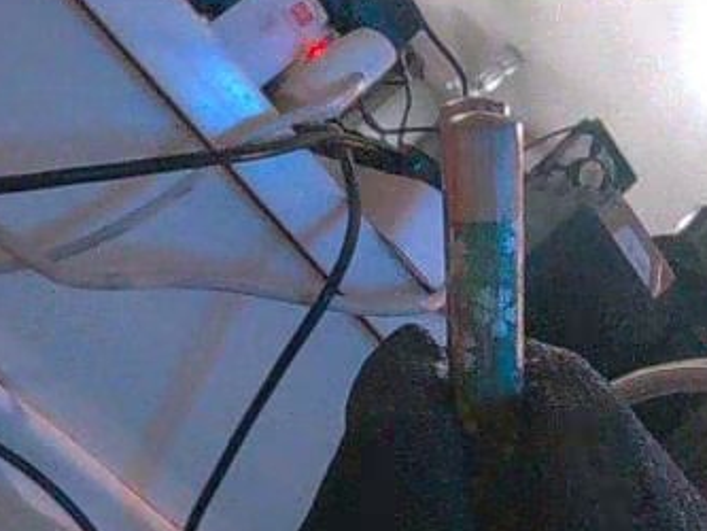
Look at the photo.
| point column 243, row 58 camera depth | 18 in |
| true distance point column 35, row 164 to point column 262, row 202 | 4 in |
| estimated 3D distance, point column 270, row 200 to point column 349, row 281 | 2 in |
